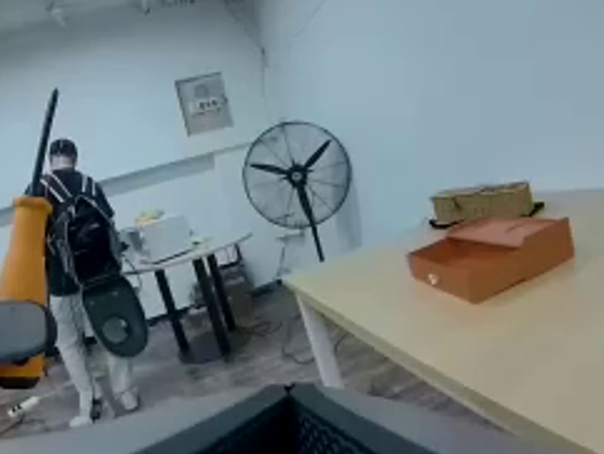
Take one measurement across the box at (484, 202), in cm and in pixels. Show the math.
True span ≈ 29.9 cm
Endpoints: (435, 208), (532, 198)
Span in pixels = sqrt((532 - 435)^2 + (208 - 198)^2) = 98 px
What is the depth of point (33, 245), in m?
0.164
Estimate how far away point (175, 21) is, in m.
3.389
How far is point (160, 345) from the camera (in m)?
2.779
